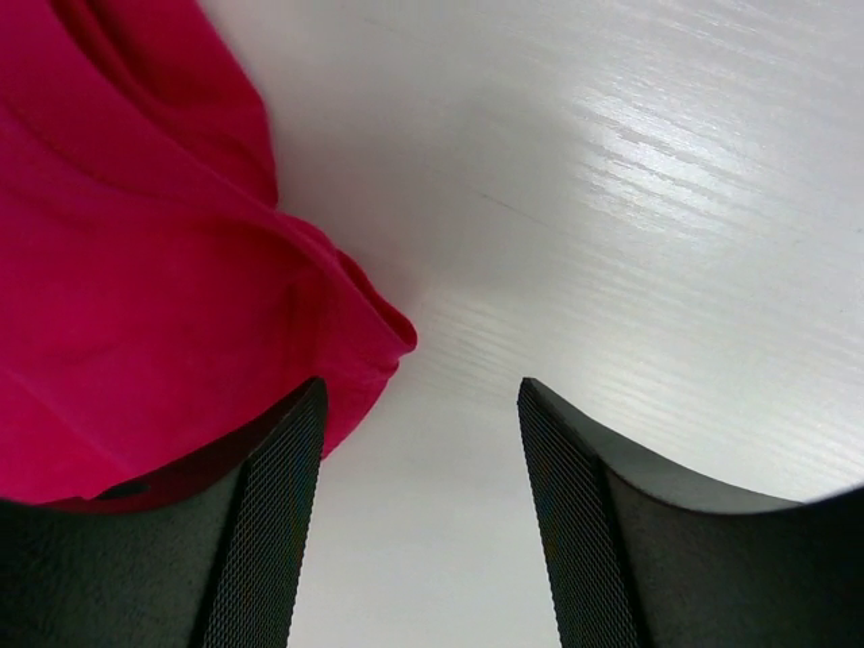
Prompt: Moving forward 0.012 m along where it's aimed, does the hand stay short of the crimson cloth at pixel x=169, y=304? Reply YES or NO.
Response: YES

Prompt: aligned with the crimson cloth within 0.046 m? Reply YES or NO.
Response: NO

